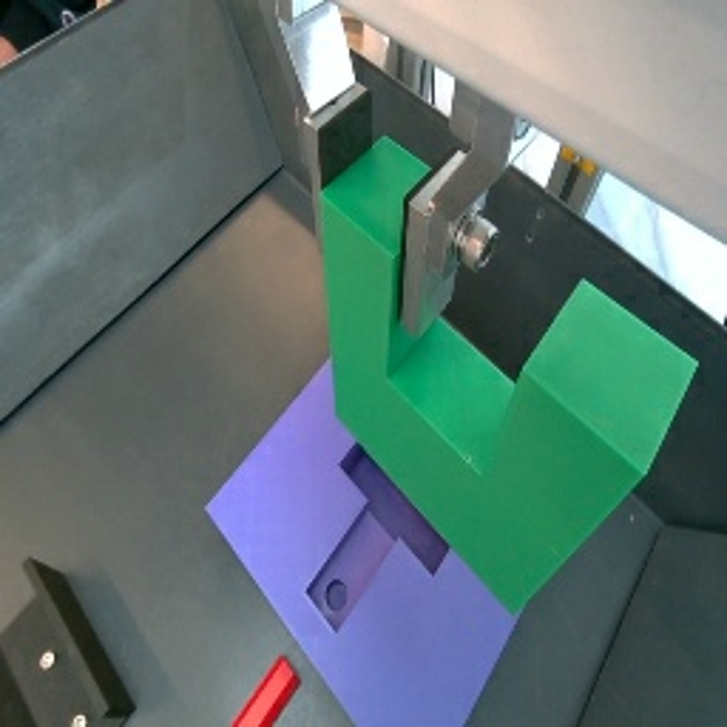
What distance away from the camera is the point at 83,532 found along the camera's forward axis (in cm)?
41.4

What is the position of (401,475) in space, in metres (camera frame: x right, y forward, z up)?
(0.020, 0.191, -0.036)

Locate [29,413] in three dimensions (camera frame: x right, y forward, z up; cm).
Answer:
(-34.1, 46.0, -4.0)

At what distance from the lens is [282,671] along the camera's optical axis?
1.160 feet

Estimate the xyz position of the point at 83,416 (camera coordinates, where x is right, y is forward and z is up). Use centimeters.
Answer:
(-28.4, 45.9, -4.2)

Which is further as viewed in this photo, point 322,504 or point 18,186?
point 18,186

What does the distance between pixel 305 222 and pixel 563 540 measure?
48.3cm

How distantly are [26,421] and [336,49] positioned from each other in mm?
484

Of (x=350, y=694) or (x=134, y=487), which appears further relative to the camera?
(x=134, y=487)

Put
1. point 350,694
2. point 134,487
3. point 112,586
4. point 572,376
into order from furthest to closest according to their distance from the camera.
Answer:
1. point 134,487
2. point 112,586
3. point 350,694
4. point 572,376

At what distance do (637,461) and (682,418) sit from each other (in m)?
0.325

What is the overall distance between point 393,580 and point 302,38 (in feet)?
1.001

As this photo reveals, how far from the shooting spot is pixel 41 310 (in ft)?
1.519

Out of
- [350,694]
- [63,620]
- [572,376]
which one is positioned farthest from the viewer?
[63,620]

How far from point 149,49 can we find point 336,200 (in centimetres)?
49.4

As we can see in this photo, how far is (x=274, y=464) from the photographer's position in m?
0.385

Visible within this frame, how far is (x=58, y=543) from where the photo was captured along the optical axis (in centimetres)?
41.0

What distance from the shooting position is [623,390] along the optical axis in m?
0.104

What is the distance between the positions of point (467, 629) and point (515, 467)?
0.246m

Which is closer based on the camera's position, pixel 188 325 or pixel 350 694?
pixel 350 694

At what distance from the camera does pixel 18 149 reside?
449 mm

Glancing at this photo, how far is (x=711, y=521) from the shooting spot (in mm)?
375

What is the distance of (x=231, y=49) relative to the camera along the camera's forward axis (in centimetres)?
55.0
